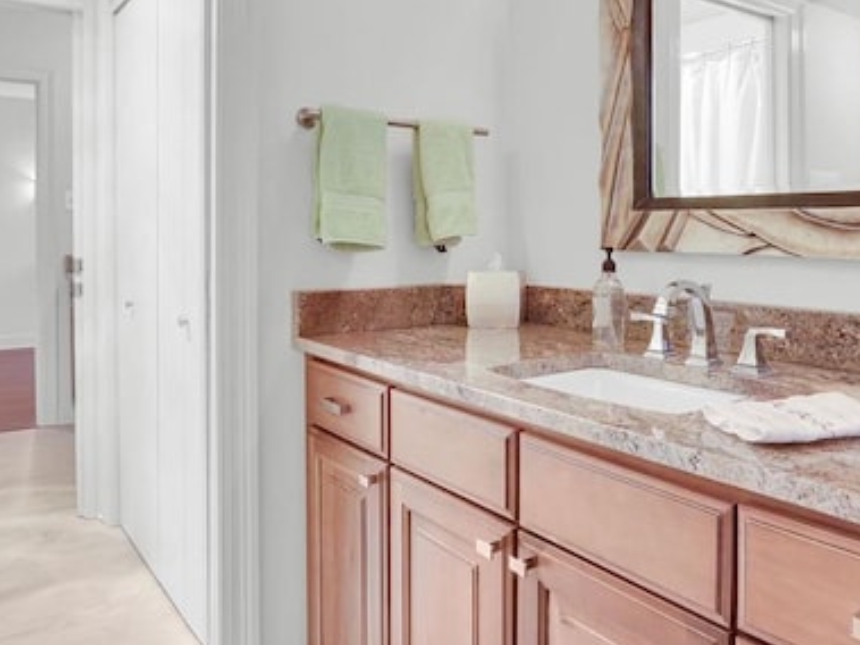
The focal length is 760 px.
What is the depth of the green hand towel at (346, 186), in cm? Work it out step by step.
Endpoints: (351, 108), (351, 247)
Physical size: about 33.2 cm
Size in pixels = 247 - 108 = 139 px
Distance = focal length * physical size / size in pixels = 760 * 33.2 / 139 = 181.5 cm
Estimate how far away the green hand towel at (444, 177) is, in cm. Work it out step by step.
Endpoints: (444, 121), (445, 248)
Physical size: about 32.3 cm
Size in pixels = sqrt((445 - 444)^2 + (248 - 121)^2) = 127 px
Distance = focal length * physical size / size in pixels = 760 * 32.3 / 127 = 193.3 cm
